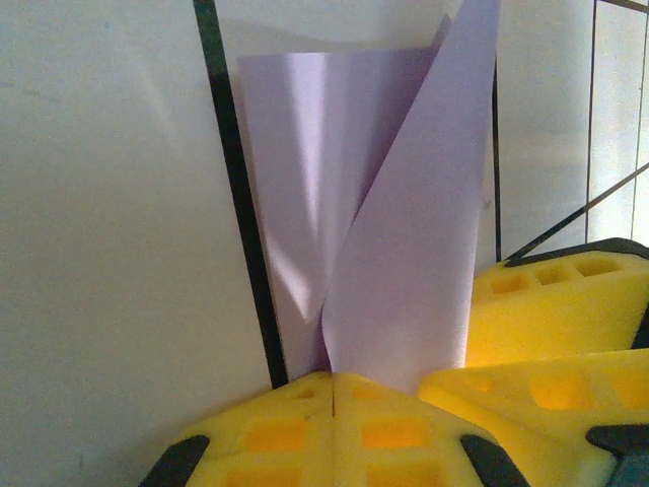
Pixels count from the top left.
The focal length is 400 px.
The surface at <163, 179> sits 6.5 centimeters from the camera.
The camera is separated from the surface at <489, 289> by 12.4 centimeters.
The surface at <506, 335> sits 11.5 centimeters from the camera.
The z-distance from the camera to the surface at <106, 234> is 6.0 centimeters.
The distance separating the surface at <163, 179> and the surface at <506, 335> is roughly 10.1 centimeters.
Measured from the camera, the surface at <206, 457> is 5.9 centimeters away.
